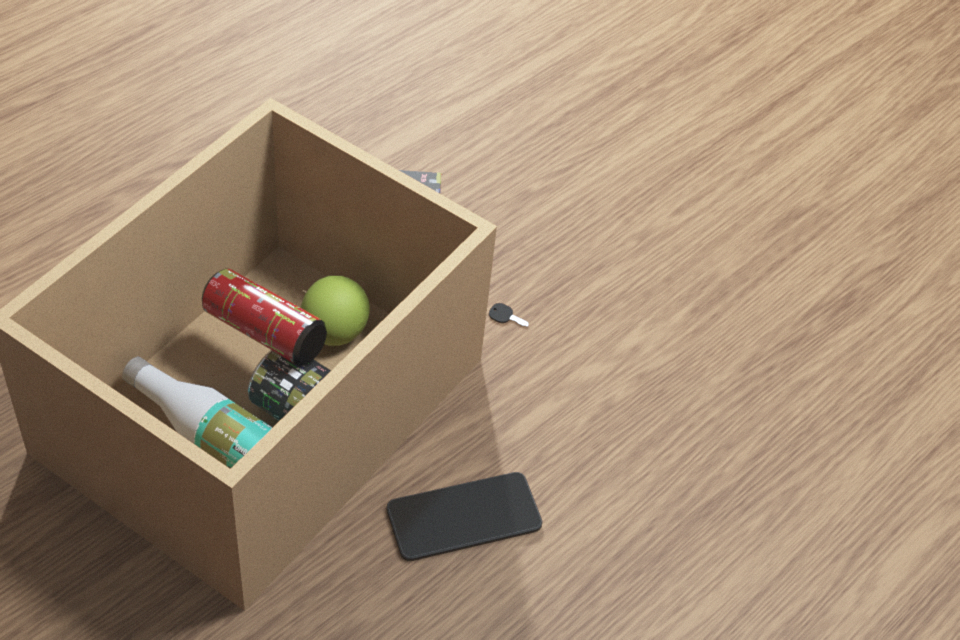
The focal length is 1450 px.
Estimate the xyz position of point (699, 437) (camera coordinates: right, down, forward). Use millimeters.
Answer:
(241, 129, 1593)

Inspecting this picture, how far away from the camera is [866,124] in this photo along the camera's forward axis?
1.945m

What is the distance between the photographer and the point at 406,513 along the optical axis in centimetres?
149.4

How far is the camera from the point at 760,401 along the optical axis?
5.353ft

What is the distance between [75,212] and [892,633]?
1042 millimetres

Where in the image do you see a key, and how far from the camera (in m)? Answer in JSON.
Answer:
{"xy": [504, 314], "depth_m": 1.681}

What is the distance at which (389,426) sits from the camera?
150.0cm

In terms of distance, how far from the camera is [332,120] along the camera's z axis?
6.147ft

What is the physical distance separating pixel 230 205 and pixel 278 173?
7.4 cm

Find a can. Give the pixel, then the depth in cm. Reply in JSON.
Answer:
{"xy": [264, 316], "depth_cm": 149.4}

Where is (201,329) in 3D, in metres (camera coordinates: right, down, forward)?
(-0.314, 0.011, 1.635)

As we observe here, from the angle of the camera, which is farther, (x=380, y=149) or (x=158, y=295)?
(x=380, y=149)

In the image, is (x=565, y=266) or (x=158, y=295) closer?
(x=158, y=295)

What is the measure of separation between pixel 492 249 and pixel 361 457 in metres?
0.252

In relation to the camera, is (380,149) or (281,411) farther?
(380,149)

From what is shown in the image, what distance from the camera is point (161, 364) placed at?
159.9cm

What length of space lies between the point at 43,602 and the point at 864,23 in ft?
4.524

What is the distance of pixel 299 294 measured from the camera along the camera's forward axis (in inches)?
66.07

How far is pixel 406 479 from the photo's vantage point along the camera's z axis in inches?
60.25
